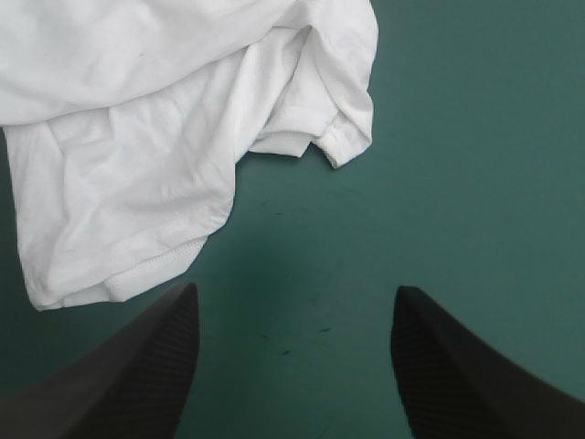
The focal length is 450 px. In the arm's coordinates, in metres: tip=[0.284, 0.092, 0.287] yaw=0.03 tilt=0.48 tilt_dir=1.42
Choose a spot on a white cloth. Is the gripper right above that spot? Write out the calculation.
White cloth: at (134, 101)
Spot straight below the gripper: (264, 273)
Error right in the picture ~ -0.095 m
Error up in the picture ~ 0.121 m
Picture right, in the arm's axes = (cos(yaw), sin(yaw)) = (cos(0.03), sin(0.03)) = (1.000, 0.030)
Picture up, in the arm's axes = (-sin(yaw), cos(yaw)) = (-0.030, 1.000)
Move = error right * picture right + error up * picture up = -0.095 * (1.000, 0.030) + 0.121 * (-0.030, 1.000) = (-0.099, 0.118) m
Goal = tip + move = (0.284, 0.092) + (-0.099, 0.118) = (0.185, 0.210) m
Length of the move = sqrt((-0.099)**2 + 0.118**2) = 0.154 m
Lined up (within 0.02 m)? 0.154 >= 0.02, so no
